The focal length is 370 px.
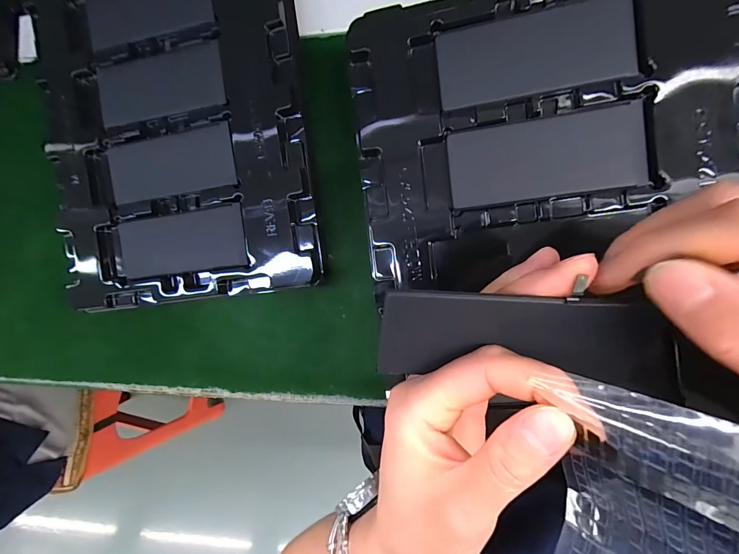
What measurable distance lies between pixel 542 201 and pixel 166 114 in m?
0.285

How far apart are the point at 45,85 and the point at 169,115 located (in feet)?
0.354

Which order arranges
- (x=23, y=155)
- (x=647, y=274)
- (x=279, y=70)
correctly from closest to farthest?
(x=647, y=274) → (x=279, y=70) → (x=23, y=155)

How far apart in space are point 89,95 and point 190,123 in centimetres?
9.4

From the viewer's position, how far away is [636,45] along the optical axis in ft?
0.681

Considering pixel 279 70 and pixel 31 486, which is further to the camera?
pixel 31 486

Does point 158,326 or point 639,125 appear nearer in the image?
point 639,125

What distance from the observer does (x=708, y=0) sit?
0.638 ft

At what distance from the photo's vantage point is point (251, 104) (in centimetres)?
27.5

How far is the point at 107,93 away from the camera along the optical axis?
298mm

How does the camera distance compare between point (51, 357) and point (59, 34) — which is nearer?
point (59, 34)

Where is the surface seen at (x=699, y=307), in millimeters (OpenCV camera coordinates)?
(98, 9, 110)

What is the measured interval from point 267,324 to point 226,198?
0.105 m

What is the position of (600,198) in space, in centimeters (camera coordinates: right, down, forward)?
(13.6, -4.6, 21.7)

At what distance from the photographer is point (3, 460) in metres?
0.557

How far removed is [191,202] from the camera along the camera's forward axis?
0.969ft

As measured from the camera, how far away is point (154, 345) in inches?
13.53

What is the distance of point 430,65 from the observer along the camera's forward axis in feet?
0.756

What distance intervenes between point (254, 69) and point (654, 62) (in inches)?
9.99

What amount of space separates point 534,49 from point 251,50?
195 millimetres

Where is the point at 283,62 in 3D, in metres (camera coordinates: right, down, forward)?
(-0.064, -0.159, 0.273)

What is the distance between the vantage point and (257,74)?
0.272 metres

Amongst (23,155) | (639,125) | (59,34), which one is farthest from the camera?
(23,155)
